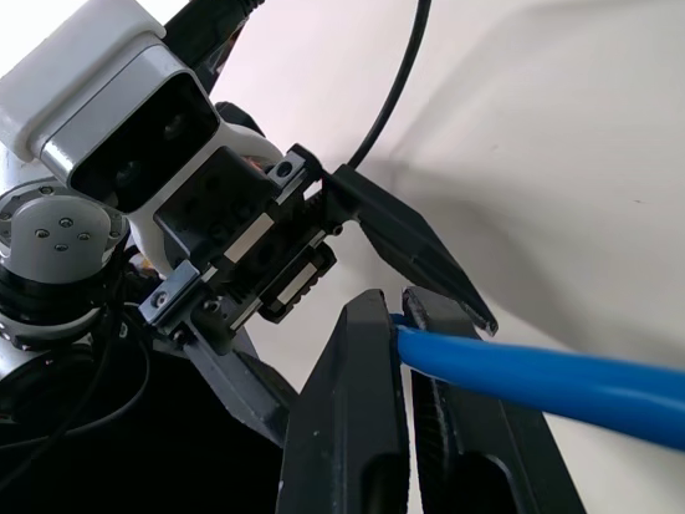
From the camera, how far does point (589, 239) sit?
17.8 centimetres

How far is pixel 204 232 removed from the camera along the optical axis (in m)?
0.155

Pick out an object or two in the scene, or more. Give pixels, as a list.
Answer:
- cable (572, 385)

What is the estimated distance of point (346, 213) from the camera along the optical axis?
0.564 ft

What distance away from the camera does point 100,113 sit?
113mm

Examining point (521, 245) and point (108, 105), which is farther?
point (521, 245)

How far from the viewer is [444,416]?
6.4cm

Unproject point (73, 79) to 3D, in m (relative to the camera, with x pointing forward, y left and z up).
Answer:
(0.110, 0.061, 0.040)

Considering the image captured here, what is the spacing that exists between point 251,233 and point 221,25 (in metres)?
0.062

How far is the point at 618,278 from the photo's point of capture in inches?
6.49

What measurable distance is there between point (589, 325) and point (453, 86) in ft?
0.527

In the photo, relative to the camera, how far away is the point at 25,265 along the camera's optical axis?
0.235 meters

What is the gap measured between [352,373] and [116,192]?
0.313 ft

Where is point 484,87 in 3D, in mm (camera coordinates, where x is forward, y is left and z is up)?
(254, -73, 88)

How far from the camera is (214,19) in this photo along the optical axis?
137 millimetres

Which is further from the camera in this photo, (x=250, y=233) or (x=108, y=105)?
(x=250, y=233)

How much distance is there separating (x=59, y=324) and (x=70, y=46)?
0.704ft
